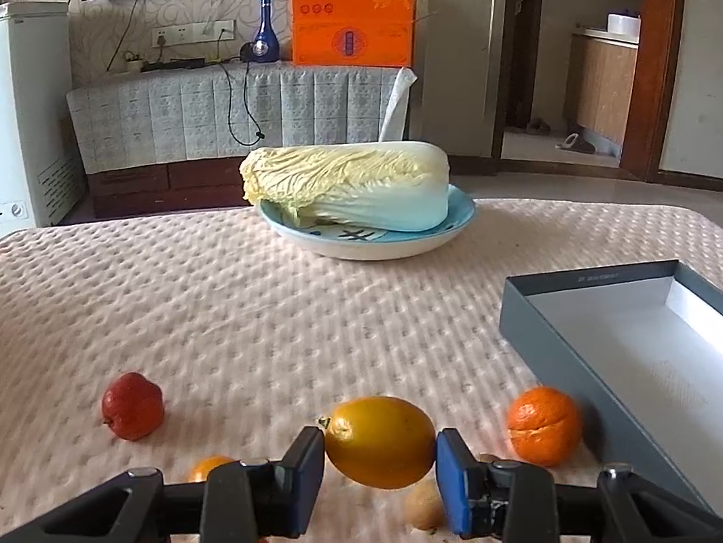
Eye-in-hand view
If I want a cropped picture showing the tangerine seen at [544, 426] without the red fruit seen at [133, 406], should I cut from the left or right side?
Left
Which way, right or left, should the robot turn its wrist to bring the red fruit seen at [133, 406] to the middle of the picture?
Left
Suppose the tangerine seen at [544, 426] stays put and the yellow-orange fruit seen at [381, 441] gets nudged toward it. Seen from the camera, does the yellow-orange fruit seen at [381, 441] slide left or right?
Right
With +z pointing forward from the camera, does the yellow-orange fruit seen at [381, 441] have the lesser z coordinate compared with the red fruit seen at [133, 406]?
Yes
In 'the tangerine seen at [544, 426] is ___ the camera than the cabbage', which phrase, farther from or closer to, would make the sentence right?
Closer to
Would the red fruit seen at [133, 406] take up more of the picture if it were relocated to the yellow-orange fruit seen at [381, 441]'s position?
Yes
